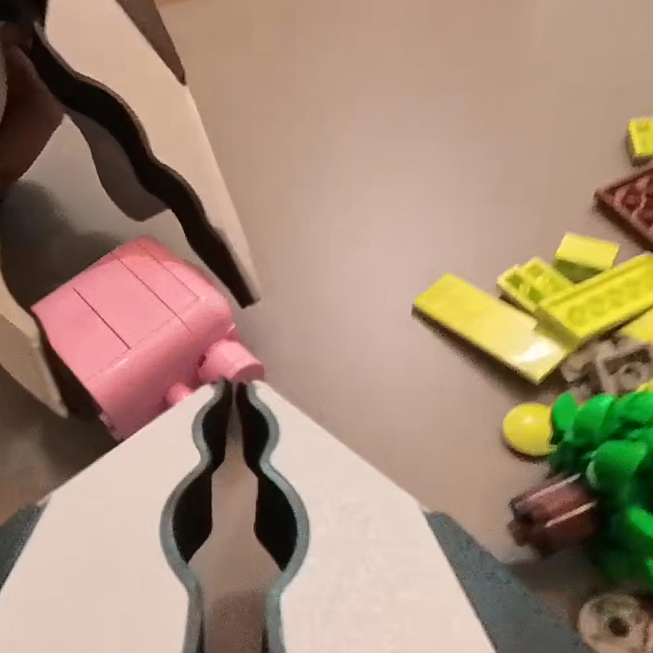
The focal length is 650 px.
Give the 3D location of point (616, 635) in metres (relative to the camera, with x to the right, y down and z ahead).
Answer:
(0.068, 0.074, 0.152)

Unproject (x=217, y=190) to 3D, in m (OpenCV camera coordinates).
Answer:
(-0.033, -0.037, 0.195)

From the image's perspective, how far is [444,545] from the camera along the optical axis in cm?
8.8

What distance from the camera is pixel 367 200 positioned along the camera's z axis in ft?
0.83

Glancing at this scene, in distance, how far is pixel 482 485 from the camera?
18.0 centimetres

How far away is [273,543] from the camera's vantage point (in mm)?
103

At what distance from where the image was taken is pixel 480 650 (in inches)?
2.82

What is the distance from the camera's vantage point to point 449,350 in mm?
209

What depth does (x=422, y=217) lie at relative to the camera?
24.6 centimetres

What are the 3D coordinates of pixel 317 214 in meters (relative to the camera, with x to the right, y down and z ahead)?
(-0.005, -0.038, 0.251)

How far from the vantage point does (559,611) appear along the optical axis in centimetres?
15.8

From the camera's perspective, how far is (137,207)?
0.771ft
